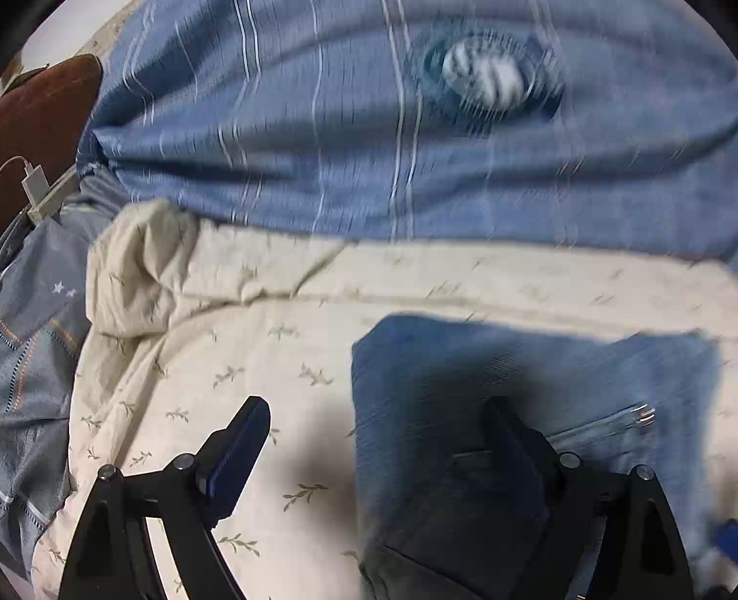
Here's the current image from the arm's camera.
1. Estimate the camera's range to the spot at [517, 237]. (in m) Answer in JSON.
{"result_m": 0.241}
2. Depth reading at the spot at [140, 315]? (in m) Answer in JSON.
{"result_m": 0.197}
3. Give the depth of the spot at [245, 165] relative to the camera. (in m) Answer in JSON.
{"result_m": 0.248}
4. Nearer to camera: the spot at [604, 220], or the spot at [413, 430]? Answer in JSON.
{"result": "spot at [413, 430]"}
